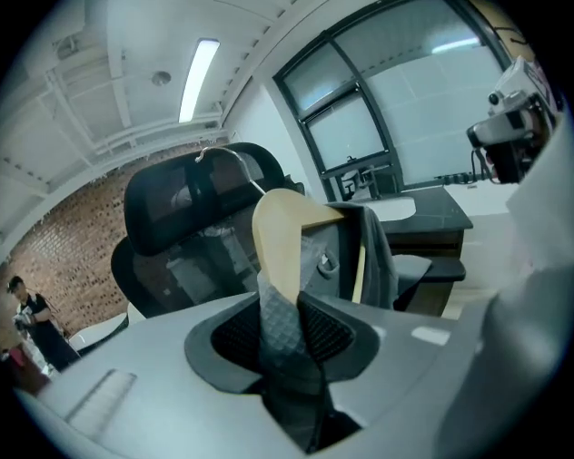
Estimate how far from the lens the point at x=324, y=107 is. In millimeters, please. 1285 mm
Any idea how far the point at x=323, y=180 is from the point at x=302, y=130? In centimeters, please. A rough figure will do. 76 cm
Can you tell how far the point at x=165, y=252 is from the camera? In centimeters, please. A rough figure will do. 21 cm
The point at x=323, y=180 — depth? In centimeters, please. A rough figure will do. 183 cm
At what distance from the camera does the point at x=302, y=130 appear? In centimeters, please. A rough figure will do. 160 cm
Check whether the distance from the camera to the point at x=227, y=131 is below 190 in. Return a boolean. True
